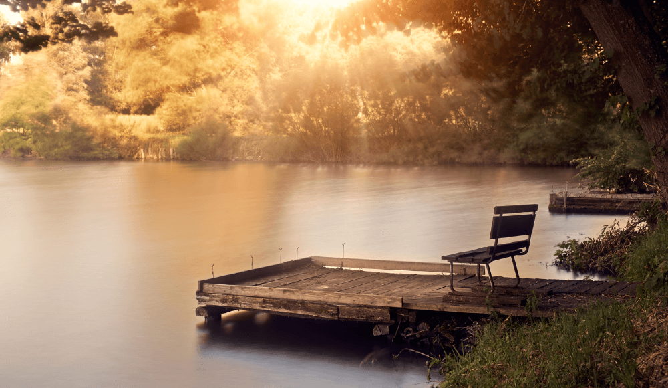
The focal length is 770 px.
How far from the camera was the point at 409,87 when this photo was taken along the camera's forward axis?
49.1m

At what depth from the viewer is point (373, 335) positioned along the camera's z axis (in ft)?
25.8

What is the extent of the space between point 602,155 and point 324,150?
130 feet

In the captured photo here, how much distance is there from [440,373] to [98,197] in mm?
25785

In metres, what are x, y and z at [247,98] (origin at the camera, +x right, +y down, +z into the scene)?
(-6.91, -7.66, 61.78)

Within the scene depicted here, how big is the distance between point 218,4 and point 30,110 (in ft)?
208

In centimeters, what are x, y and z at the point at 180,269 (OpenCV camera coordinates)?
(-274, 135, 1382)

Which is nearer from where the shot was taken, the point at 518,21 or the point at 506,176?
the point at 518,21

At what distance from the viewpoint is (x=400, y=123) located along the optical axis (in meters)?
51.2

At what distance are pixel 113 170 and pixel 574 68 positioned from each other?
4266 centimetres

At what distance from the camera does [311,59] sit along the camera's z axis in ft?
177

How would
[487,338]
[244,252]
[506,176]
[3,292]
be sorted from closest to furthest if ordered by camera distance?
[487,338], [3,292], [244,252], [506,176]

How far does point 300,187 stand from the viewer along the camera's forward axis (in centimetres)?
3269

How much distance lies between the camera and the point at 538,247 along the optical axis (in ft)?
49.4

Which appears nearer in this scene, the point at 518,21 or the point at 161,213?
the point at 518,21

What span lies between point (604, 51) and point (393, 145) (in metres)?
46.2

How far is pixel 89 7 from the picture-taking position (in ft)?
24.9

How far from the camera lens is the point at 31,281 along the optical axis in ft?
42.9

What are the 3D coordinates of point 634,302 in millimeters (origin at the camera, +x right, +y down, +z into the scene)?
(2175, 781, 5602)

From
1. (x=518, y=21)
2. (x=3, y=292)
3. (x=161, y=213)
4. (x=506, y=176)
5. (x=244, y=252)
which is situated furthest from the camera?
(x=506, y=176)

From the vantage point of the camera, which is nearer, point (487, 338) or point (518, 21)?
point (487, 338)

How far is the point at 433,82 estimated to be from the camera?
4884 centimetres

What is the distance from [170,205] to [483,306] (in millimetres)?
21069
